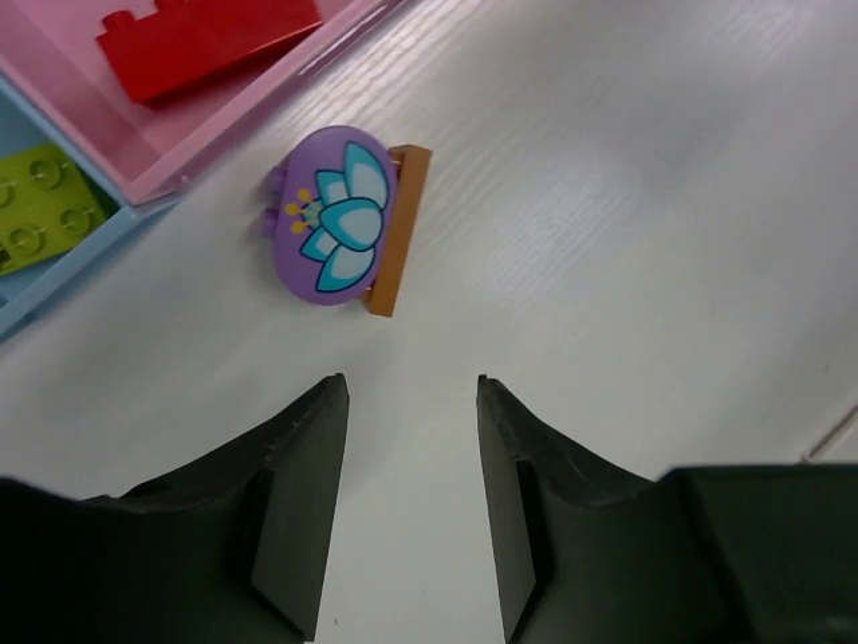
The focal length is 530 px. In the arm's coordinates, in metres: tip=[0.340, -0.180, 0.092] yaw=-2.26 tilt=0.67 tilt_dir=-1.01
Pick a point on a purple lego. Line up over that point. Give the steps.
Purple lego: at (335, 181)
Going straight down, the gripper lands at: (369, 320)
Offset right in the image ≈ -0.014 m
Offset up in the image ≈ 0.057 m
Image right, in the arm's axes = (cos(yaw), sin(yaw)) = (cos(-2.26), sin(-2.26)) = (-0.636, -0.772)
Image up, in the arm's axes = (-sin(yaw), cos(yaw)) = (0.772, -0.636)
Move = offset right * image right + offset up * image up = -0.014 * (-0.636, -0.772) + 0.057 * (0.772, -0.636) = (0.053, -0.025) m
New position = tip + move = (0.340, -0.180) + (0.053, -0.025) = (0.393, -0.205) m
Length of the move = sqrt(0.053^2 + (-0.025)^2) = 0.059 m
Lined up to begin with (within 0.02 m)? 0.059 >= 0.02, so no
